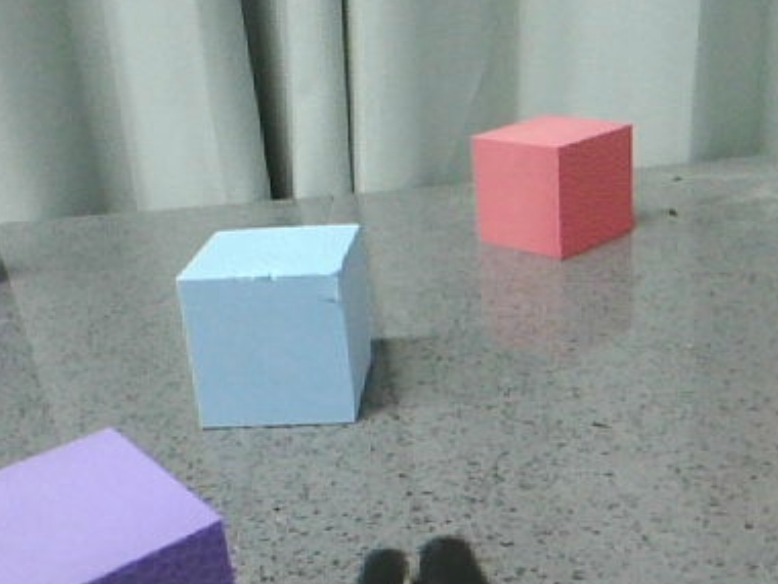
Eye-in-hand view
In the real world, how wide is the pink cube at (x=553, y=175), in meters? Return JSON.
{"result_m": 0.084}
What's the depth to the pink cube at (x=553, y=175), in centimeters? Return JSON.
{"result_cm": 51.2}
